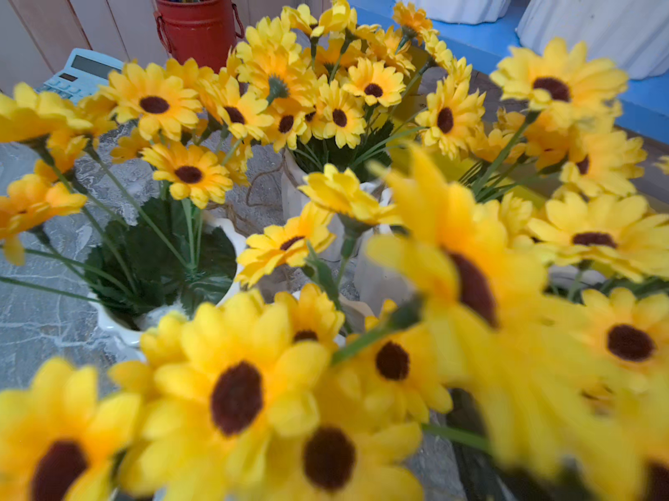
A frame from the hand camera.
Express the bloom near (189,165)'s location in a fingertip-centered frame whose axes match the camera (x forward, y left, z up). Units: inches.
(1.7, 2.4, 3.5)

